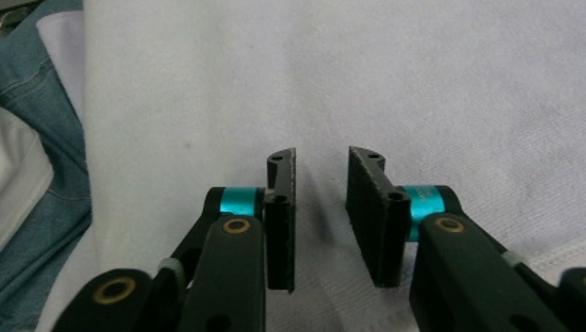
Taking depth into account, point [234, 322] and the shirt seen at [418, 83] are 0.142 meters apart.
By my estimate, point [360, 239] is 0.093 meters from the camera.
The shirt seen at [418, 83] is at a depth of 0.153 meters.
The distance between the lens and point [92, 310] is 0.050 meters.
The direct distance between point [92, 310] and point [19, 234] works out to 0.235 meters.
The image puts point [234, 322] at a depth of 0.047 meters.
